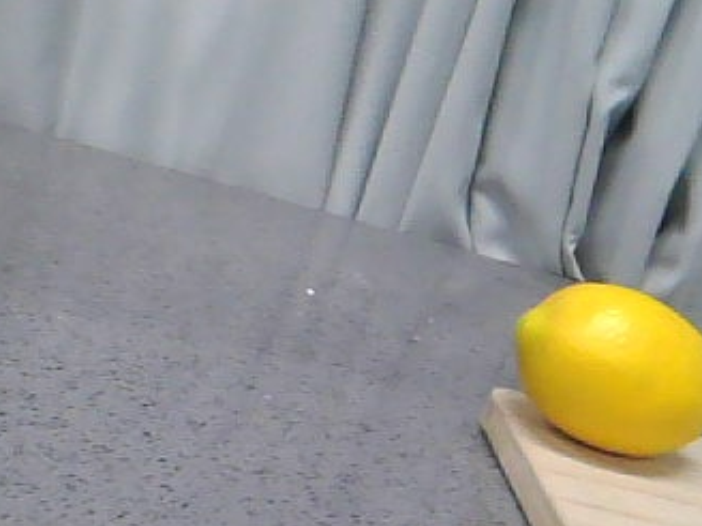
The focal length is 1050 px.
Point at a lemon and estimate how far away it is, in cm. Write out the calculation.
Location: (615, 364)
Edges: (617, 287), (617, 452)
Span in the image = 452 - 287 = 165 px
Real span ≈ 6.4 cm
Depth = focal length × real span / span in the image = 1050 × 6.4 / 165 = 40.7 cm
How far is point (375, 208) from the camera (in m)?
0.770
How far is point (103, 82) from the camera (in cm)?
74.0
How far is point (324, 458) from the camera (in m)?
0.393
